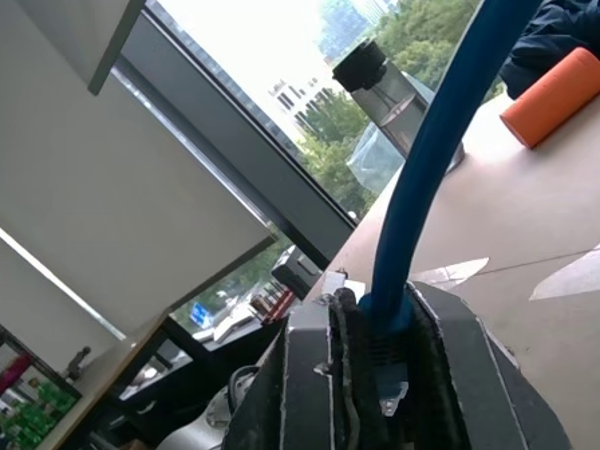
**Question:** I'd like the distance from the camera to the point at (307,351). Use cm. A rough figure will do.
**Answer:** 7

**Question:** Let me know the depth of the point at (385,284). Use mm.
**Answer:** 78

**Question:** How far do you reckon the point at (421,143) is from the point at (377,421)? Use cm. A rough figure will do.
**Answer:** 4

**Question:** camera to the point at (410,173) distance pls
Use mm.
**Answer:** 70

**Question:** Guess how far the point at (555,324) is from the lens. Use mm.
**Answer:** 306

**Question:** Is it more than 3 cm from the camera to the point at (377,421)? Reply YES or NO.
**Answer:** YES

